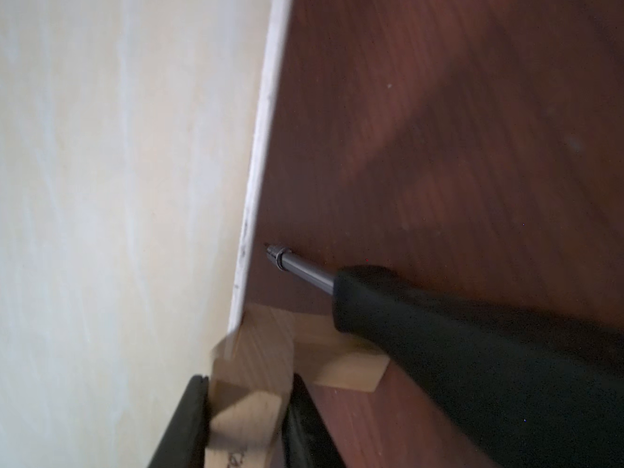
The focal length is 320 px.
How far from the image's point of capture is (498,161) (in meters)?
0.079

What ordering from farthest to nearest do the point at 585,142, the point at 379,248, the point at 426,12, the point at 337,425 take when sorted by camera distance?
the point at 337,425
the point at 379,248
the point at 426,12
the point at 585,142

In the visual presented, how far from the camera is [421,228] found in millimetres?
99

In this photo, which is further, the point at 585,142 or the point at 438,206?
the point at 438,206

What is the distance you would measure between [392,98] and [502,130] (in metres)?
0.038

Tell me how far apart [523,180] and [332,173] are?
0.075m

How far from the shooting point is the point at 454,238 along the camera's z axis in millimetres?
90

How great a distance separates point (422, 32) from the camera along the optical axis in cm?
9.5

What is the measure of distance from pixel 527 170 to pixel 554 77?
17 millimetres

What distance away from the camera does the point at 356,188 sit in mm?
125

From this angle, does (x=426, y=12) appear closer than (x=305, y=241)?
Yes

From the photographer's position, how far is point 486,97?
0.081 metres

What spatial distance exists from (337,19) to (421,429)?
140 millimetres

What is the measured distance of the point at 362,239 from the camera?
0.123 metres

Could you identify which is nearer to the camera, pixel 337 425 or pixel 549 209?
pixel 549 209

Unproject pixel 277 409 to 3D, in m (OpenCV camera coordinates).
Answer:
(-0.009, 0.038, 0.076)

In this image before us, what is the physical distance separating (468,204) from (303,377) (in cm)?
6.5

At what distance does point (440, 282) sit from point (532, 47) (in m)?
0.053

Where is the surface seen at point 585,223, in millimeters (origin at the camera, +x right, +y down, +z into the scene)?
(47, -2, 67)

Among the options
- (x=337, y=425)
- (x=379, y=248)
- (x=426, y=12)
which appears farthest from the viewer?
(x=337, y=425)

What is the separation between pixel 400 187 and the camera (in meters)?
0.105

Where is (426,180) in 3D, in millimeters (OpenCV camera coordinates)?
(31, -14, 97)

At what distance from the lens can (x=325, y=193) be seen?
5.72 inches
